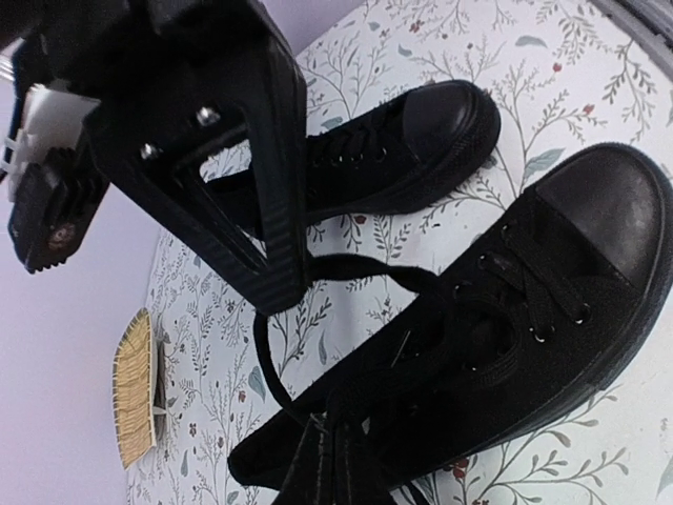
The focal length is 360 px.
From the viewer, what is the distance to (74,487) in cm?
35.0

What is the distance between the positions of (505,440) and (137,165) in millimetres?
175

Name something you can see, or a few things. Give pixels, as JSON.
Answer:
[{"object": "black lace", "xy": [276, 379]}]

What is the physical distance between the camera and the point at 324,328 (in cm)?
25.3

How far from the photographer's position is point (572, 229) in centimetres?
11.7

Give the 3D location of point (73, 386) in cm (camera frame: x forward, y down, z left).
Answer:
(42.1, 21.3, 39.9)

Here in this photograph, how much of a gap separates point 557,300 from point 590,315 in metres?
0.015

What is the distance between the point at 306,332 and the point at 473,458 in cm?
15.2

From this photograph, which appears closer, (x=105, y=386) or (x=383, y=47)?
(x=383, y=47)

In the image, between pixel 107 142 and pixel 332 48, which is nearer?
pixel 107 142

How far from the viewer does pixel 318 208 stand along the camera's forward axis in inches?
10.29

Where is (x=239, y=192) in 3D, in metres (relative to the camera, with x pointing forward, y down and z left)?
(0.286, -0.046, 0.078)

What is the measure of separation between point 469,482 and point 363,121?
0.225 meters

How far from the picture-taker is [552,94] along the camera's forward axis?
18.5cm

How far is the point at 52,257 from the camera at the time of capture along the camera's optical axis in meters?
0.122

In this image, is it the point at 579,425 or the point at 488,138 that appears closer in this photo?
the point at 579,425

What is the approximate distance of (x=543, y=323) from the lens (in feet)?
0.385

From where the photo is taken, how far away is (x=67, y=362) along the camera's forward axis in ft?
1.404
